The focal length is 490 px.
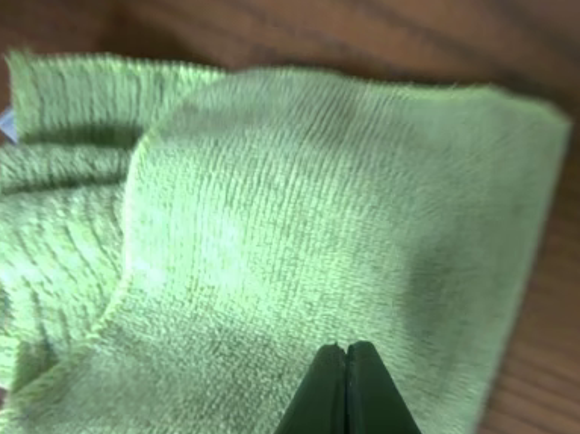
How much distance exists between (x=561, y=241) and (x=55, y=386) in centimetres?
15.7

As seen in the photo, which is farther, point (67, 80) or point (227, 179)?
point (67, 80)

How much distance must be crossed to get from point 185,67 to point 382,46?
6.7 centimetres

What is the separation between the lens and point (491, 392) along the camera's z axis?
0.514 feet

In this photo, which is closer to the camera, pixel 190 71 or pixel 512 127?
pixel 512 127

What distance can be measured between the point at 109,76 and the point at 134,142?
0.022 m

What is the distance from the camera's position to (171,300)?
14.5cm

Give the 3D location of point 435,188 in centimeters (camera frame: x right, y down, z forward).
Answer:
(4.2, -0.8, 13.8)

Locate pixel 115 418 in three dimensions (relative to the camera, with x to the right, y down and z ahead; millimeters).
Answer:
(-46, 53, 136)

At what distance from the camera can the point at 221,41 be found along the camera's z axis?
17.7 cm

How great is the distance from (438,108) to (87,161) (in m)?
0.112

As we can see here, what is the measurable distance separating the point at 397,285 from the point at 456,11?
9.4 centimetres

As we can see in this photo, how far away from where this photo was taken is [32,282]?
16.0 cm

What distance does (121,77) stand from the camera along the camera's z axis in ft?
0.534

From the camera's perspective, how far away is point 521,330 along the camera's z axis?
154 millimetres

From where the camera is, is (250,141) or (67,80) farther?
(67,80)

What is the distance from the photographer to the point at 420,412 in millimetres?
139

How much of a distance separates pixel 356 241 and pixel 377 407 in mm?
70

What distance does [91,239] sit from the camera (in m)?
0.153

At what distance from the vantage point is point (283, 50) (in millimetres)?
172

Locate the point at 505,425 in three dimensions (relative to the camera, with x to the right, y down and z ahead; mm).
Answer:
(70, 68, 156)
